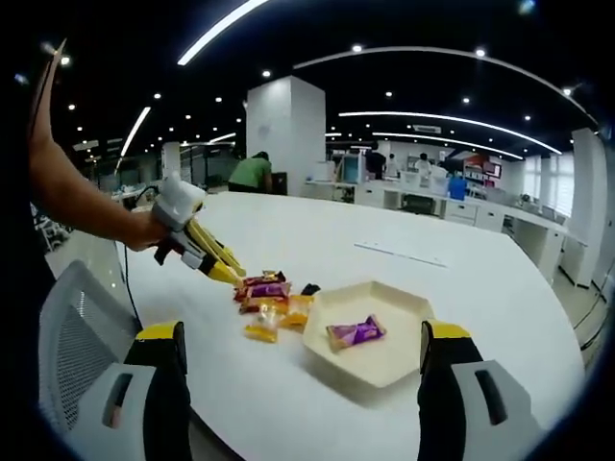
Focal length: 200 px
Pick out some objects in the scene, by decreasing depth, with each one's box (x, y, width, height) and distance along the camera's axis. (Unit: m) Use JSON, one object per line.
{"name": "purple candy", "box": [248, 282, 42, 16], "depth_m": 0.355}
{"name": "purple candy", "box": [327, 315, 59, 35], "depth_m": 0.251}
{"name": "beige hexagonal tray", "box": [303, 281, 130, 107], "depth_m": 0.214}

